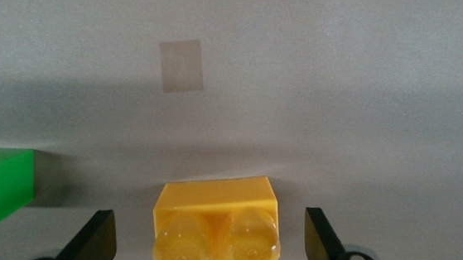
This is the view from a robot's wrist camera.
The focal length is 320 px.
[INFO] claw tip to the yellow block distance: 6 mm
